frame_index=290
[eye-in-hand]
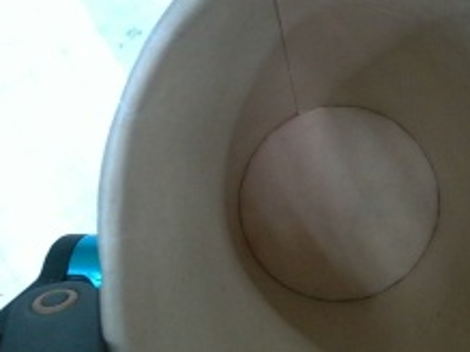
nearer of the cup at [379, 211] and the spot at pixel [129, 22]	The cup at [379, 211].
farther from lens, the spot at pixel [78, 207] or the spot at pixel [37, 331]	The spot at pixel [78, 207].
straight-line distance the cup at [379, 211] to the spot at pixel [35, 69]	23 cm.
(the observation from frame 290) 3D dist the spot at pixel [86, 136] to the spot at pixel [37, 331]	23 cm.
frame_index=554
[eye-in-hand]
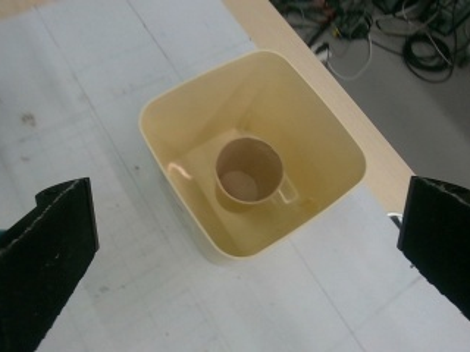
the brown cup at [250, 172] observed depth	40 cm.
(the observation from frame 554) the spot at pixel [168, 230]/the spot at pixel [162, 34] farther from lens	The spot at pixel [162, 34].
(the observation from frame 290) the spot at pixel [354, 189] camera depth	12 cm.
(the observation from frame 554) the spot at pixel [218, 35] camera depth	48 cm.
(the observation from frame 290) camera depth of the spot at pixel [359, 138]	12 cm.
